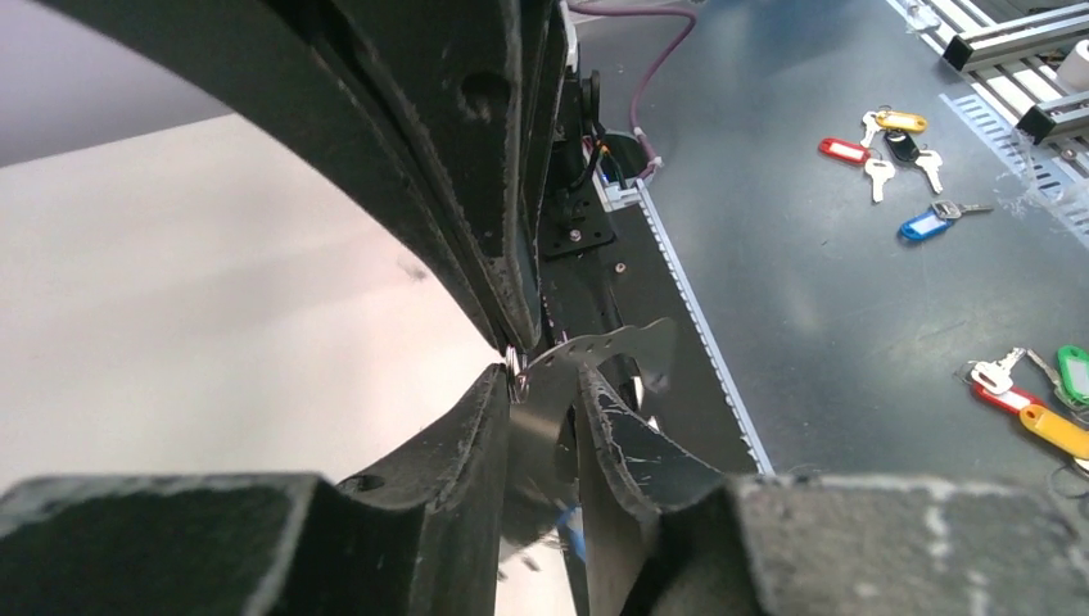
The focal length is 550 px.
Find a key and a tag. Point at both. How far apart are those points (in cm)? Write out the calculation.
Key: pixel (879, 167), depth ≈ 53.4 cm
Tag: pixel (845, 150), depth ≈ 54.5 cm
Gap across the image ≈ 3.3 cm
Depth gap = 54.5 - 53.4 = 1.1 cm
Distance = √(gap across the image² + depth gap²) = √(3.3² + 1.1²) = 3.5 cm
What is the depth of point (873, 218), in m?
0.51
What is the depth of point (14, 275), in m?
0.58
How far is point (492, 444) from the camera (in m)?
0.09
